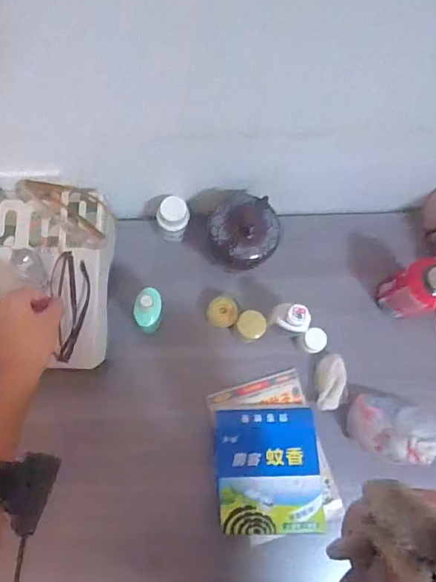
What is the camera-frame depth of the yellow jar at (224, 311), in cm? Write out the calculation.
Edges: (206, 311), (239, 311)
Real size across the line of sight ≈ 4.8 cm
Size in pixels = 239 - 206 = 33 px
Focal length ≈ 460 px
Depth = focal length * real size / size in pixels = 460 * 4.8 / 33 = 66.9 cm
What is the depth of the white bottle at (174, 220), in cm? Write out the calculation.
Edges: (172, 195), (172, 241)
Real size across the line of sight ≈ 6.5 cm
Size in pixels = 241 - 195 = 46 px
Depth = focal length * real size / size in pixels = 460 * 6.5 / 46 = 65.0 cm
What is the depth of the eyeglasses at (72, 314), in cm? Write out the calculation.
Edges: (67, 250), (67, 362)
Real size across the line of sight ≈ 13.3 cm
Size in pixels = 362 - 250 = 112 px
Depth = focal length * real size / size in pixels = 460 * 13.3 / 112 = 54.6 cm
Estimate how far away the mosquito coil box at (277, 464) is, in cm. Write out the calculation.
Edges: (269, 407), (269, 535)
Real size across the line of sight ≈ 17.1 cm
Size in pixels = 535 - 407 = 128 px
Depth = focal length * real size / size in pixels = 460 * 17.1 / 128 = 61.5 cm
